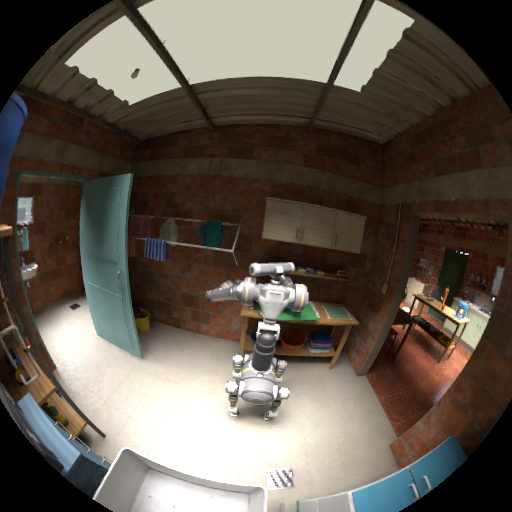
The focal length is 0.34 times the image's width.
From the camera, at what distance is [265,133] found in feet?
5.845

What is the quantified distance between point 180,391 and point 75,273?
328.4 cm

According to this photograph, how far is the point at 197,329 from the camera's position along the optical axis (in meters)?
2.326

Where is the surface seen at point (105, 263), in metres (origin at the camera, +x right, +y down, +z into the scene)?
(-1.529, 0.076, 1.336)

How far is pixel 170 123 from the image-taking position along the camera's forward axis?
5.160 feet

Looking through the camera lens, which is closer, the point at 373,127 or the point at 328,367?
the point at 373,127

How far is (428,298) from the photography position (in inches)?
90.47

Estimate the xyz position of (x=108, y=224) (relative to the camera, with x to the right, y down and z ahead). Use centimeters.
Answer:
(-140.2, -29.9, 124.9)

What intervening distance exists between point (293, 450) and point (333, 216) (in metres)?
2.256

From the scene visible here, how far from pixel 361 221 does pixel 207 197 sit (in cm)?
177.9

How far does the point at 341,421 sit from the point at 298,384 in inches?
27.21

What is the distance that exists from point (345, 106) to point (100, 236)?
109.14 inches

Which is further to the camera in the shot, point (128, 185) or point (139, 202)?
point (139, 202)

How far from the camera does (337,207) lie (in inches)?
74.65

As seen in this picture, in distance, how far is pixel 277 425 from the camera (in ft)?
3.516

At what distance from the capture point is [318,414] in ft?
3.861

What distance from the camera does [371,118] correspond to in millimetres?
1199

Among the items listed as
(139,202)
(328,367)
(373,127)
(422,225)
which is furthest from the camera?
(422,225)

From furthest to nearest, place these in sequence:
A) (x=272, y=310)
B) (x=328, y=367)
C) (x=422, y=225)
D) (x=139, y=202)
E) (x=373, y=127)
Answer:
(x=422, y=225) > (x=139, y=202) > (x=328, y=367) > (x=373, y=127) > (x=272, y=310)

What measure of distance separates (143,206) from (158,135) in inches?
41.51

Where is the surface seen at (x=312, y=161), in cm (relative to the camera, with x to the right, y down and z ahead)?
(66.9, -111.8, 181.2)

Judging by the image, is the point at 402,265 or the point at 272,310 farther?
the point at 402,265

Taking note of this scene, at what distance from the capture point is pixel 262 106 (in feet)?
4.566
